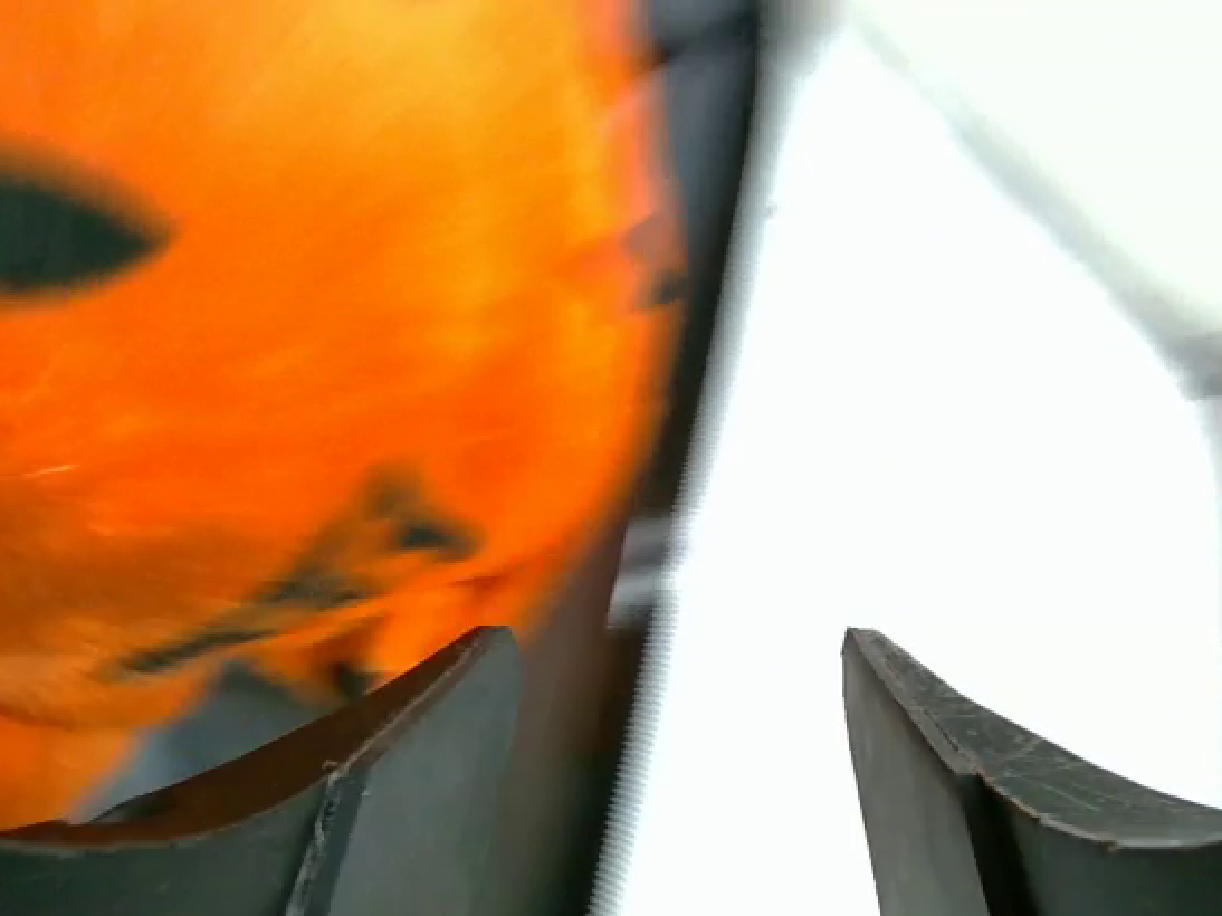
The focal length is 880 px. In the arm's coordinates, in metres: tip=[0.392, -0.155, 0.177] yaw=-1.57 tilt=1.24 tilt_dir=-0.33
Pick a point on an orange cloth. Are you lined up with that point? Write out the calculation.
Orange cloth: at (282, 336)
Where the gripper would land if lowered straight down: (330, 690)
Offset right in the image ≈ -0.066 m
Offset up in the image ≈ 0.038 m
Image right, in the arm's axes = (cos(yaw), sin(yaw)) = (cos(-1.57), sin(-1.57)) = (0.001, -1.000)
Image up, in the arm's axes = (-sin(yaw), cos(yaw)) = (1.000, 0.001)
Move = offset right · image right + offset up · image up = -0.066 · (0.001, -1.000) + 0.038 · (1.000, 0.001) = (0.038, 0.066) m
New position = tip + move = (0.392, -0.155) + (0.038, 0.066) = (0.430, -0.089) m
Distance to move = √(0.038² + 0.066²) = 0.076 m
Lined up (within 0.02 m)? 0.076 ≥ 0.02, so no
